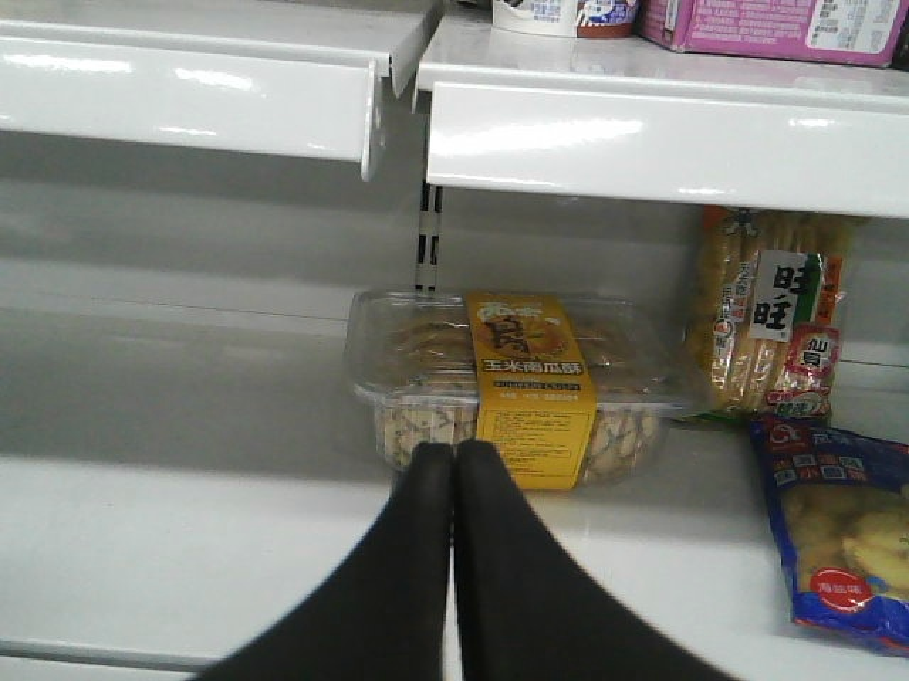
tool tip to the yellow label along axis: 28.8 cm
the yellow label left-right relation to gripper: Right
